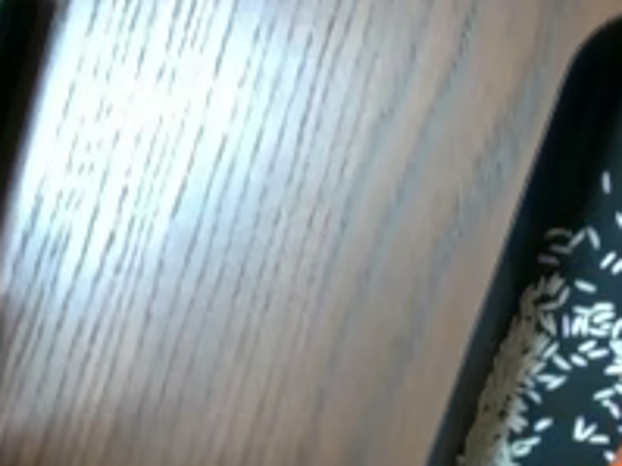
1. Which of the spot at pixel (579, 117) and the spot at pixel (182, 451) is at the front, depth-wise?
spot at pixel (579, 117)
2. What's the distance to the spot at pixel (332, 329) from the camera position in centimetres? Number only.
31.7
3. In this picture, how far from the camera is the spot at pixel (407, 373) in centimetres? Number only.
31.3
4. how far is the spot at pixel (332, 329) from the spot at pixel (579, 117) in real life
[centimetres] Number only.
9.9
